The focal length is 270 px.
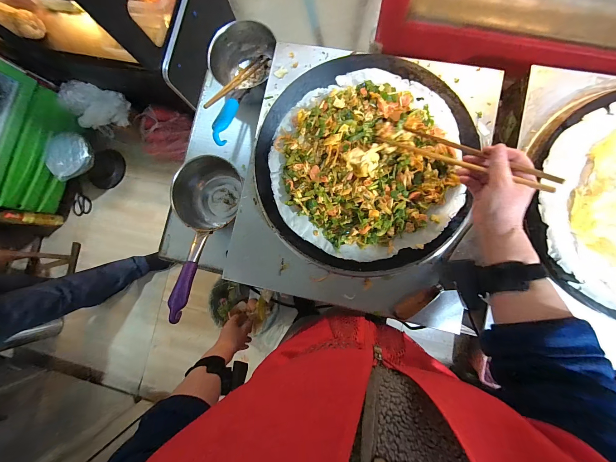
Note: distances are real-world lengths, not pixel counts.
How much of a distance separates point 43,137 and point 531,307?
1.814 m

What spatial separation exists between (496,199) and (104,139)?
1.645 m

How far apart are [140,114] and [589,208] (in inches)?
62.27

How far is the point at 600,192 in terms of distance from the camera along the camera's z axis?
422mm

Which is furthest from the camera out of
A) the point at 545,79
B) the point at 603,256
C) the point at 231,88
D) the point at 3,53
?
the point at 3,53

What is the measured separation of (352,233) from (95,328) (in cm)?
155.6

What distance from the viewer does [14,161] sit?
3.866ft

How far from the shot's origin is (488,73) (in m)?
0.494

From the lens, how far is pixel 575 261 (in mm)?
418

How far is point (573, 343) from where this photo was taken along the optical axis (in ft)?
0.951

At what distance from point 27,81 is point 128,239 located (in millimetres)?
787

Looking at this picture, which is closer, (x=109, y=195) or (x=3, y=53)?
(x=3, y=53)

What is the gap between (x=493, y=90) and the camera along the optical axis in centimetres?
49.0

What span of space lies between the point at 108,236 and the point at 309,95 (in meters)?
1.444

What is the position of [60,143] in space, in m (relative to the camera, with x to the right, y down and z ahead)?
(-1.118, -0.396, 1.206)

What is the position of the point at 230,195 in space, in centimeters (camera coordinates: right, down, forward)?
(-19.1, -8.7, 65.6)

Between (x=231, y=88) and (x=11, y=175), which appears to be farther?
(x=11, y=175)

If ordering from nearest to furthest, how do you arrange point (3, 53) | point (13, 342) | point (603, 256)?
point (603, 256), point (3, 53), point (13, 342)

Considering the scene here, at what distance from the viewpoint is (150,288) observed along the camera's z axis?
4.500ft

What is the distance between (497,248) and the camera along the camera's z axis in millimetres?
354

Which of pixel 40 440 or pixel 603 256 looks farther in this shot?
pixel 40 440

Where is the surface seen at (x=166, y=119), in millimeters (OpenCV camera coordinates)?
(-695, -544, 1307)

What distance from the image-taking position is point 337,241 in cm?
46.3
